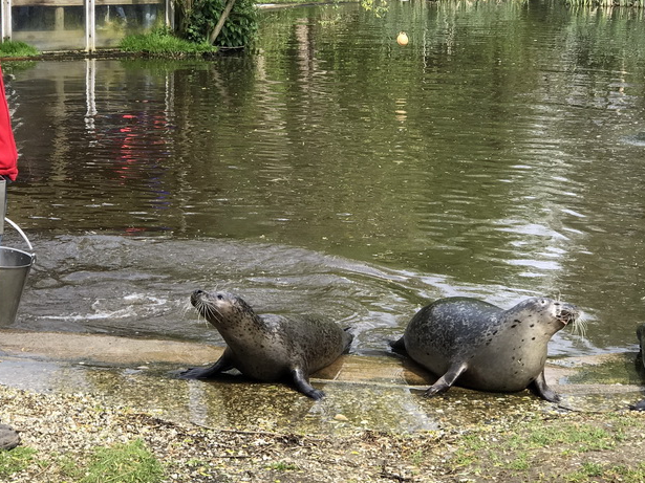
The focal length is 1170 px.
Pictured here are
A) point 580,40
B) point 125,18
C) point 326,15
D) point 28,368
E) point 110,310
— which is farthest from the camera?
point 326,15

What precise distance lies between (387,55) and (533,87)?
470 centimetres

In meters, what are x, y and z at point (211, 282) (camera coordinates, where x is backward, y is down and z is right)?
(-8.07, 0.28, -0.76)

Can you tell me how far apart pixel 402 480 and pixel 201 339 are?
2.58 m

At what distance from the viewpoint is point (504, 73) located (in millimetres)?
19485

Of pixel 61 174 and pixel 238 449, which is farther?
pixel 61 174

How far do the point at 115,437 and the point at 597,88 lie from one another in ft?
46.7

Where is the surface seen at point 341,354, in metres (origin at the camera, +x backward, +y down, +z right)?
(-6.80, 0.65, 0.11)

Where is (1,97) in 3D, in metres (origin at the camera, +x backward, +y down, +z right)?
(-4.74, -0.59, -1.31)

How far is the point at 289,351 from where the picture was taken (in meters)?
6.14

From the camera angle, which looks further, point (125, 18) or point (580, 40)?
point (580, 40)

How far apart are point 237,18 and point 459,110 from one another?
744cm

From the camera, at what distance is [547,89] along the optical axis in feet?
58.1

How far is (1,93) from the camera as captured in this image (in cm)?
472

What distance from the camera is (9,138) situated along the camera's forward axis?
475 centimetres

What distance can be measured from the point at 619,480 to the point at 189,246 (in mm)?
4757

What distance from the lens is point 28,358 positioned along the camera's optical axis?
607 cm

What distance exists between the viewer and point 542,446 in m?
5.07

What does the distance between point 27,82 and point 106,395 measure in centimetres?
1226

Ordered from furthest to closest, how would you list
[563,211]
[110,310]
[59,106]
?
[59,106], [563,211], [110,310]

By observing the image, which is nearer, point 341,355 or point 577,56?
point 341,355

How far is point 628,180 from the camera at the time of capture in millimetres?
11492

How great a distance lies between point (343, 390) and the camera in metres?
6.01
